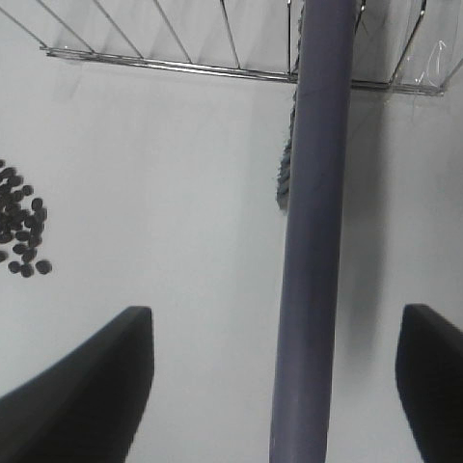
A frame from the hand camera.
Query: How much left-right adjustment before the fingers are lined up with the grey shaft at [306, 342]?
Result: Roughly 15 mm to the right for the grey shaft.
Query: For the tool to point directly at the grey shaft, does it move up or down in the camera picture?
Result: Down, toward the grey shaft.
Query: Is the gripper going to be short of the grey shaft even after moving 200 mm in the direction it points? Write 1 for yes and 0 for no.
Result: 0
